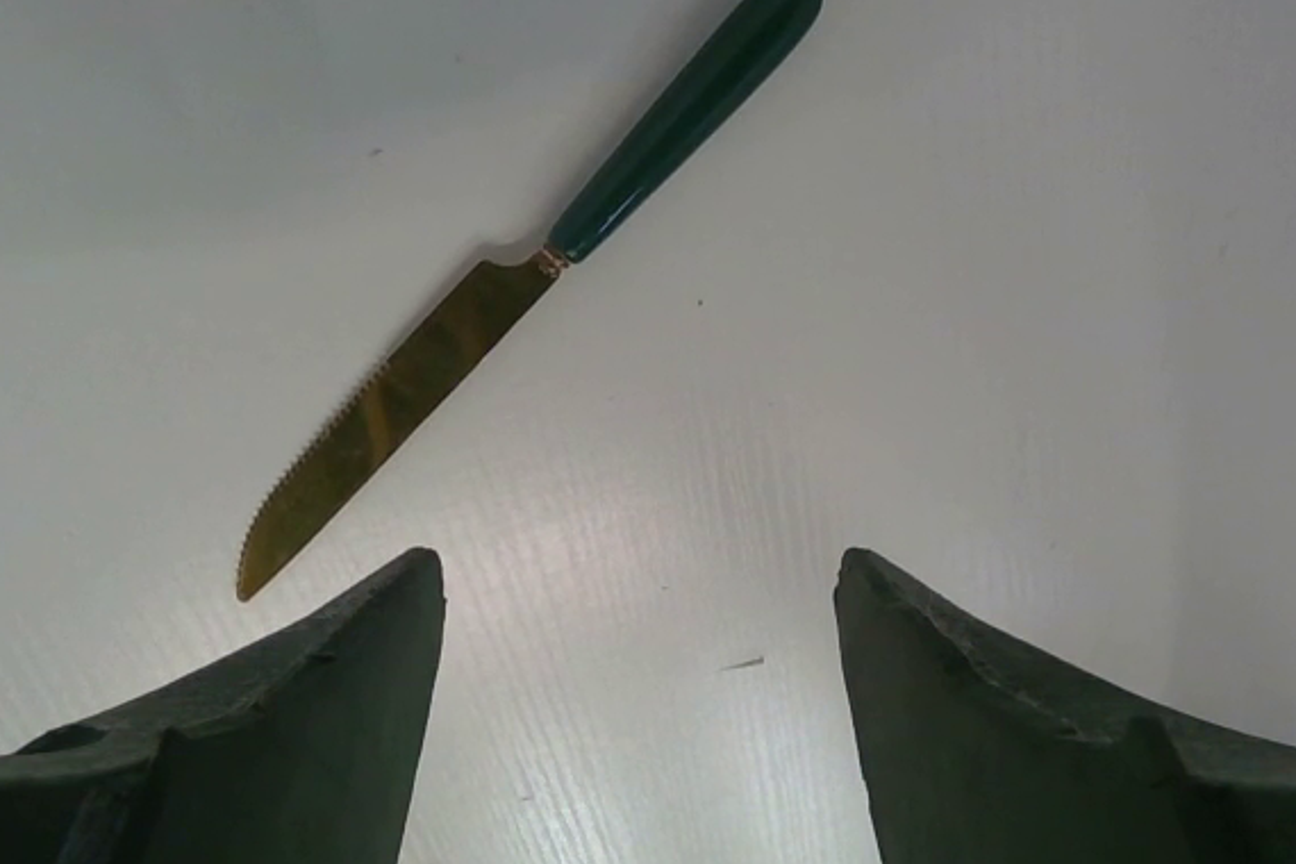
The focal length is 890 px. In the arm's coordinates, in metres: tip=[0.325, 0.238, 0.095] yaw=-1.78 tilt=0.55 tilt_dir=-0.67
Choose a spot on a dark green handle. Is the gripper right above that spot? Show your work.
Dark green handle: at (774, 14)
Going straight down, the gripper lands at: (551, 404)
Offset right in the image ≈ 0.051 m
Offset up in the image ≈ 0.088 m
Image right, in the arm's axes = (cos(yaw), sin(yaw)) = (cos(-1.78), sin(-1.78)) = (-0.208, -0.978)
Image up, in the arm's axes = (-sin(yaw), cos(yaw)) = (0.978, -0.208)
Move = offset right × image right + offset up × image up = 0.051 × (-0.208, -0.978) + 0.088 × (0.978, -0.208) = (0.075, -0.068) m
New position = tip + move = (0.325, 0.238) + (0.075, -0.068) = (0.400, 0.170) m
Distance to move = √(0.075² + (-0.068)²) = 0.101 m
Lined up (within 0.02 m)? 0.101 ≥ 0.02, so no
